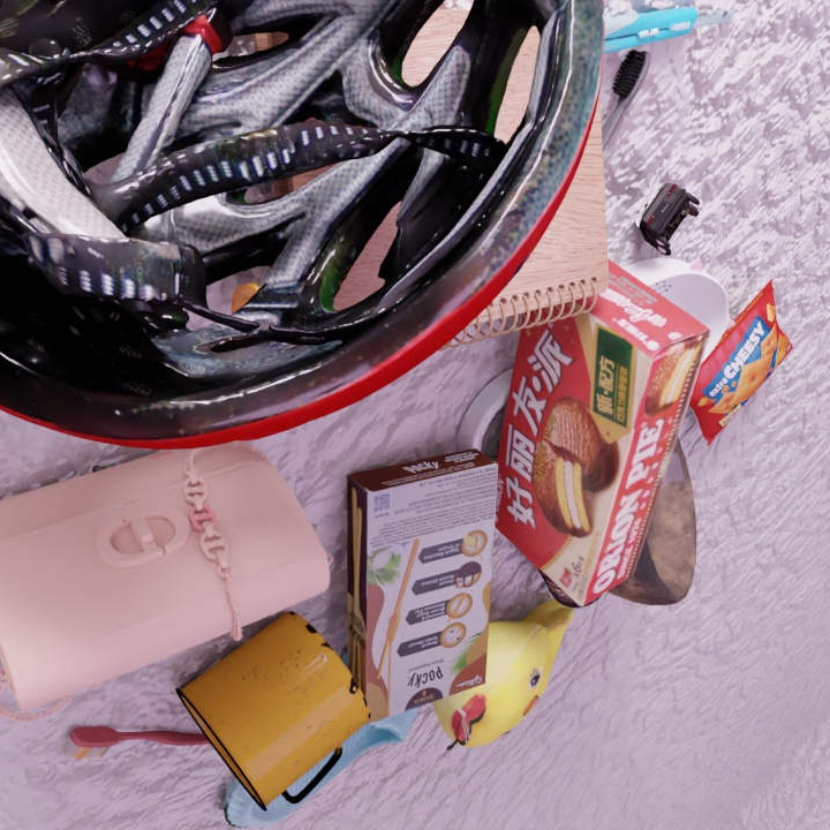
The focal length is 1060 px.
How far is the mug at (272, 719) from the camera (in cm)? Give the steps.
Edges: (214, 750), (339, 655)
Real span across the line of sight ≈ 10.7 cm
Span in the image = √((339 - 214)² + (750 - 655)²) = 157 px
Depth = focal length · real span / span in the image = 1060 · 10.7 / 157 = 72.2 cm
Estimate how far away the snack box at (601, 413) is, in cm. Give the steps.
Edges: (645, 283), (553, 594)
Real span across the line of sight ≈ 22.8 cm
Span in the image = √((645 - 553)² + (594 - 283)²) = 324 px
Depth = focal length · real span / span in the image = 1060 · 22.8 / 324 = 74.6 cm
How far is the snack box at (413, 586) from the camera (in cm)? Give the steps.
Edges: (421, 459), (425, 704)
Real span across the line of sight ≈ 17.7 cm
Span in the image = √((425 - 421)² + (704 - 459)²) = 245 px
Depth = focal length · real span / span in the image = 1060 · 17.7 / 245 = 76.6 cm
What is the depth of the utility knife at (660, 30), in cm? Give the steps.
Edges: (604, 39), (732, 13)
Real span across the line of sight ≈ 8.1 cm
Span in the image = √((732 - 604)² + (39 - 13)²) = 131 px
Depth = focal length · real span / span in the image = 1060 · 8.1 / 131 = 65.5 cm
